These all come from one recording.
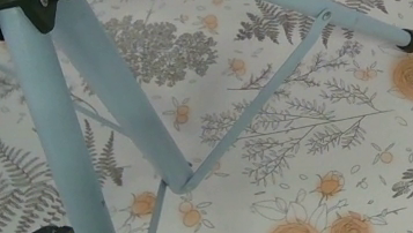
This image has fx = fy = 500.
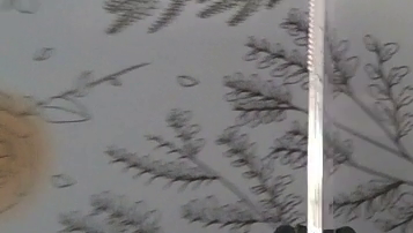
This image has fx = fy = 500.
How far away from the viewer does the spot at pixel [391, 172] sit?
Looks like 10.3 cm.
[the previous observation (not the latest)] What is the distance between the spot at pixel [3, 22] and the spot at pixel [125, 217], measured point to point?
Roughly 25.0 cm in a straight line.
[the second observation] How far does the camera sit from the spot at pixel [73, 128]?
Somewhere near 12.5 cm.
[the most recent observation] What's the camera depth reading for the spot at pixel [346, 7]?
Roughly 10.5 cm from the viewpoint.
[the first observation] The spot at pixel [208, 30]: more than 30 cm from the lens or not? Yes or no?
Yes.
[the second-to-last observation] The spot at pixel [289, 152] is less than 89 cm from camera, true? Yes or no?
Yes.
